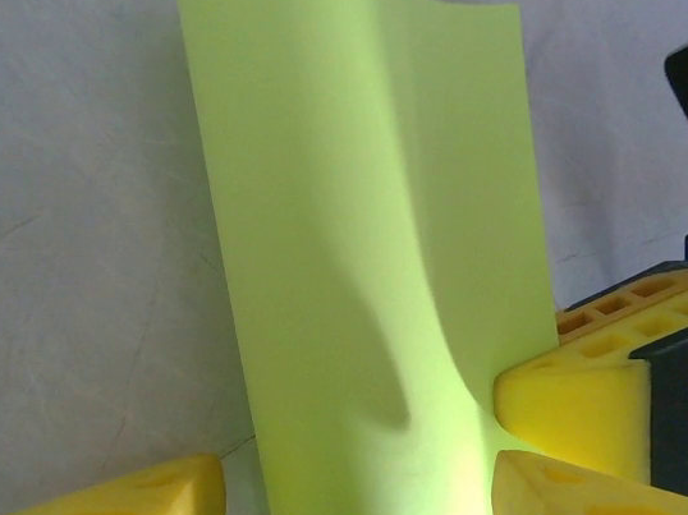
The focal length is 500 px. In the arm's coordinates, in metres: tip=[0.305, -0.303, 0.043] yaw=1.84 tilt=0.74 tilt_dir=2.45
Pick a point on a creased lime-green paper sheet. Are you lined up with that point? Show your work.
Creased lime-green paper sheet: at (365, 120)
Going straight down, the gripper lands at: (319, 457)
Error right in the image ≈ 0.007 m
Error up in the image ≈ 0.068 m
Image right, in the arm's axes = (cos(yaw), sin(yaw)) = (cos(1.84), sin(1.84)) = (-0.266, 0.964)
Image up, in the arm's axes = (-sin(yaw), cos(yaw)) = (-0.964, -0.266)
Move = error right · image right + error up · image up = 0.007 · (-0.266, 0.964) + 0.068 · (-0.964, -0.266) = (-0.067, -0.011) m
New position = tip + move = (0.305, -0.303) + (-0.067, -0.011) = (0.238, -0.314) m
Distance to move = √((-0.067)² + (-0.011)²) = 0.068 m
Lined up (within 0.02 m)? 0.068 ≥ 0.02, so no
